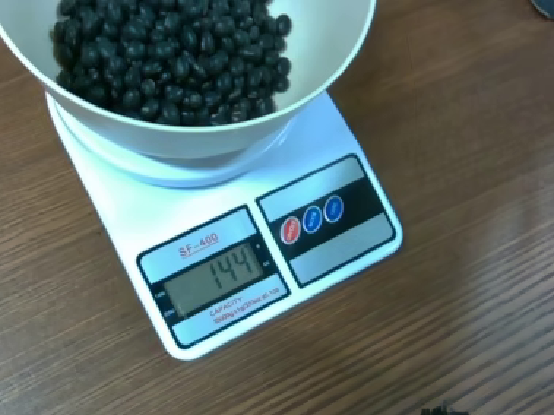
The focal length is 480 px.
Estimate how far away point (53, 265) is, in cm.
26.4
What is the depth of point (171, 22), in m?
0.236
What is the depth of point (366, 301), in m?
0.279
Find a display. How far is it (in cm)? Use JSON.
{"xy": [231, 271], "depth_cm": 25.5}
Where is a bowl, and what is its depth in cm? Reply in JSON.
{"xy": [331, 22], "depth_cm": 23.1}
